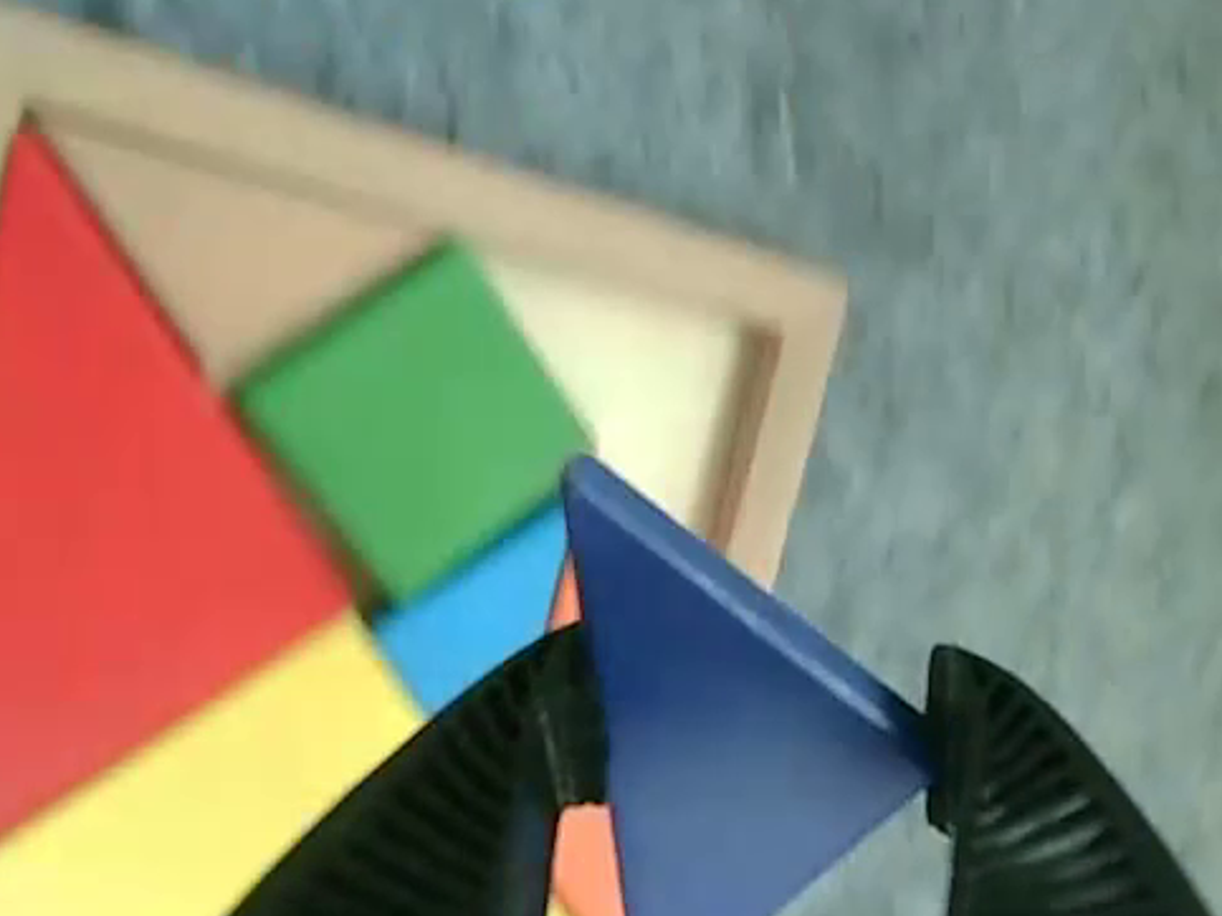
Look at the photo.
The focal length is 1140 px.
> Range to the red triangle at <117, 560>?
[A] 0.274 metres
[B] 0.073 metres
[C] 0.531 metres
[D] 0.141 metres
D
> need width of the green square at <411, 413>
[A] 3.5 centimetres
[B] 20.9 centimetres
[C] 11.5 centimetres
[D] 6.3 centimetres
A
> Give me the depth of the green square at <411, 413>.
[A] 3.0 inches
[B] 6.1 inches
B
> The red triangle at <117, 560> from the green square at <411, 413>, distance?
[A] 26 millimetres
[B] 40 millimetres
B
